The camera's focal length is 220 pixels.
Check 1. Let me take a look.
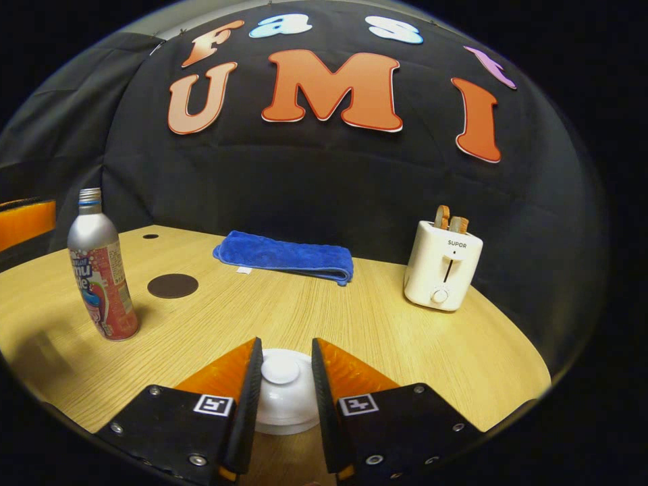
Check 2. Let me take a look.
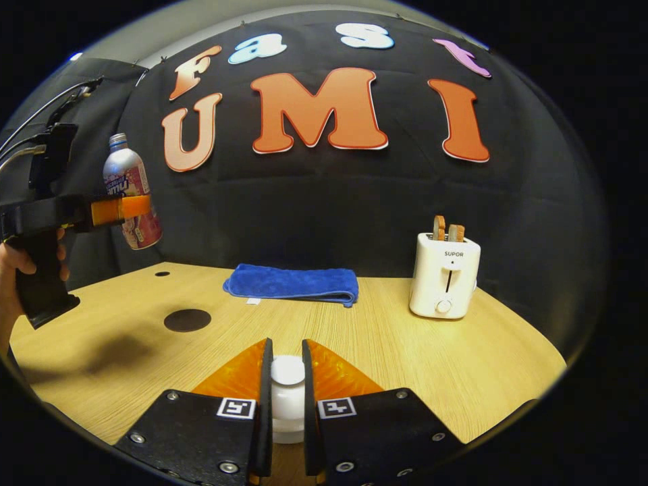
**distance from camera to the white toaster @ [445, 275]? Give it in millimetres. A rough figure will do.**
337 millimeters

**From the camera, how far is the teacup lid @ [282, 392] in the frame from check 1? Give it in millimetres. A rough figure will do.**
99 millimeters

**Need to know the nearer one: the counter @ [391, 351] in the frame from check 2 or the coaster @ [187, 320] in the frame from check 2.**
the counter

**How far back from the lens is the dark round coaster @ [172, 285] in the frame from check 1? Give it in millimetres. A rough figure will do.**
320 millimeters

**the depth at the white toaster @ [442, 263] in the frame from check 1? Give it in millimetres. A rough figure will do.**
339 millimeters

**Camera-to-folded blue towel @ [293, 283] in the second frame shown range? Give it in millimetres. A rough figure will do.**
529 millimeters

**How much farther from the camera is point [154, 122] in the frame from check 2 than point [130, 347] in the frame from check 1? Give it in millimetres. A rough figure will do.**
380 millimeters

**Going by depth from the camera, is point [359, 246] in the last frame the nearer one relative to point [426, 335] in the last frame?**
no

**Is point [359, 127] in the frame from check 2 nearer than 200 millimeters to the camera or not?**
no

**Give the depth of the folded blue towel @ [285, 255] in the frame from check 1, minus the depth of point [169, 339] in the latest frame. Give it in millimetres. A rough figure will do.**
253 millimeters

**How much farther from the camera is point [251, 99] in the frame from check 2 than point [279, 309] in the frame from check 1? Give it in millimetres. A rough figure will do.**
168 millimeters

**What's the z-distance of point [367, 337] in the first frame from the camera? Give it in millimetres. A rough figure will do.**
278 millimeters

